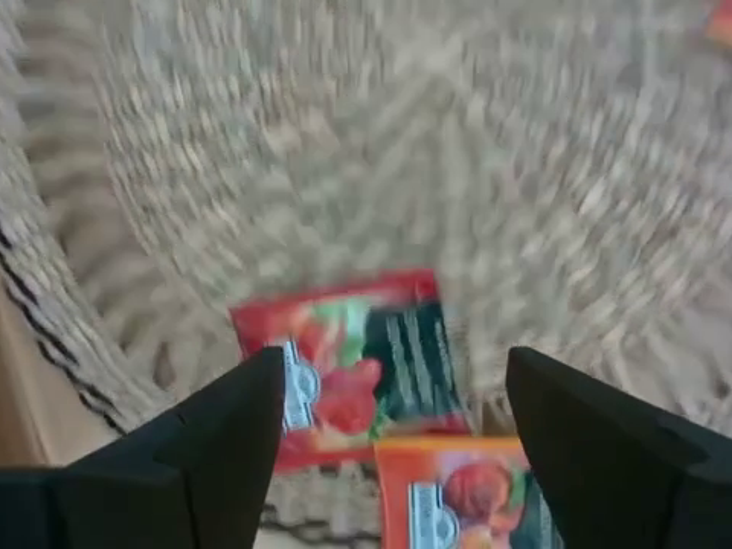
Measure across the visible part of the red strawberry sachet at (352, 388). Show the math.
True size ≈ 6.4 cm
Endpoints: (331, 288), (368, 458)
Size in pixels = √((368 − 331)² + (458 − 288)²) = 174 px
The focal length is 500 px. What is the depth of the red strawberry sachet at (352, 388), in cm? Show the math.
Distance from the camera = focal length × true size ÷ size in pixels = 500 × 6.4 ÷ 174 = 18.4 cm
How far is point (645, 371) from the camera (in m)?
0.17
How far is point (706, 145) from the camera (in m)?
0.17
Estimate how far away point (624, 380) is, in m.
0.17
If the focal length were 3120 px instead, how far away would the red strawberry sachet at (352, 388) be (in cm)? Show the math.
Distance from the camera = focal length × true size ÷ size in pixels = 3120 × 6.4 ÷ 174 = 114.8 cm
